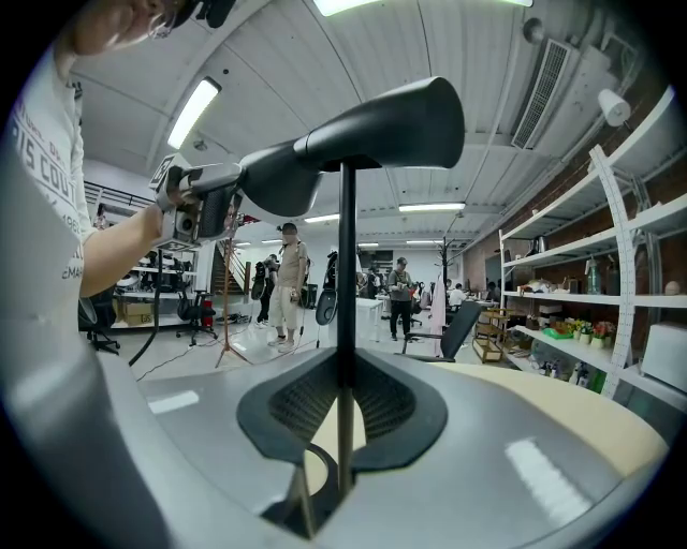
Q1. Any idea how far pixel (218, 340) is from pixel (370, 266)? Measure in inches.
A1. Roughly 160.5 in.

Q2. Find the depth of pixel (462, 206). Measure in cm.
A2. Roughly 231.5 cm.

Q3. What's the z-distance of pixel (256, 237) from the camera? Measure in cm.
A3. Roughly 518.1 cm.

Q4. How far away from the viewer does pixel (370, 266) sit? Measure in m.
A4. Roughly 4.793 m.

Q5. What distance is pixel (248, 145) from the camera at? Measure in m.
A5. Roughly 1.744 m.

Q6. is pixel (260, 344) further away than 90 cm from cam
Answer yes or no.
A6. Yes.

